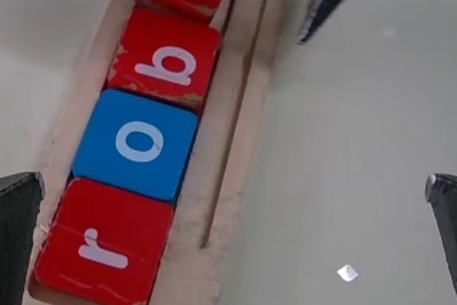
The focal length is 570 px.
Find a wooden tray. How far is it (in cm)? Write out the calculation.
Position in the image: (232, 166)
Edge pixels: (65, 106), (252, 150)
Span in the image = √((252 − 65)² + (150 − 106)²) = 192 px
Physical span ≈ 6.0 cm
Depth = focal length × physical span ÷ span in the image = 570 × 6.0 ÷ 192 = 17.8 cm
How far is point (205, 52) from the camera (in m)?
0.184
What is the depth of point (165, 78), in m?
0.178
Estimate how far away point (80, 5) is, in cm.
20.1
